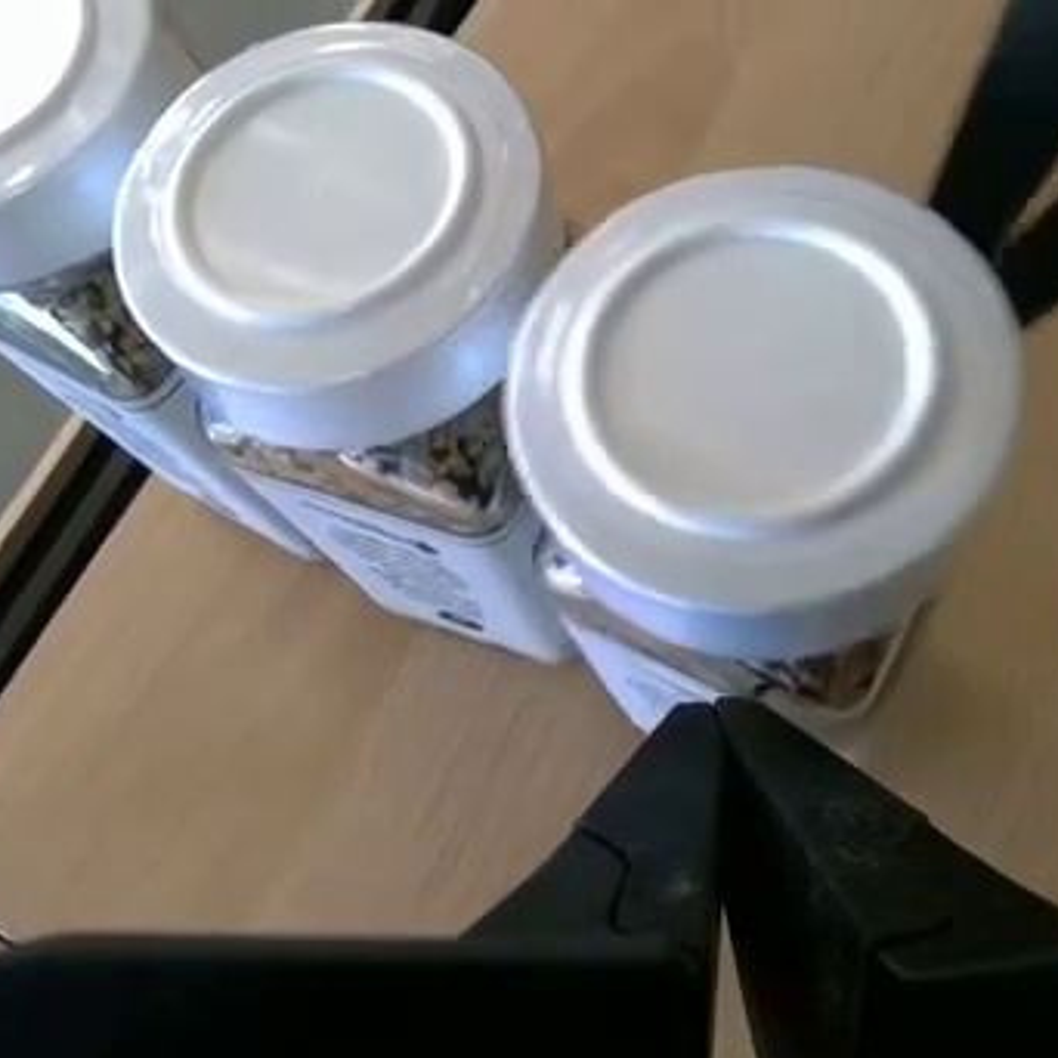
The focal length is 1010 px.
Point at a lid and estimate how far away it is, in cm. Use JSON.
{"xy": [762, 412], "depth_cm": 8.5}
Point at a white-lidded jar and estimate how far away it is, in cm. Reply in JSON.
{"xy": [341, 233], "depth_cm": 9.7}
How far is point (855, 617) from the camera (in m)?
0.084
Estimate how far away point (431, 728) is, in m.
0.189
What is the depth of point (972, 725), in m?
0.189
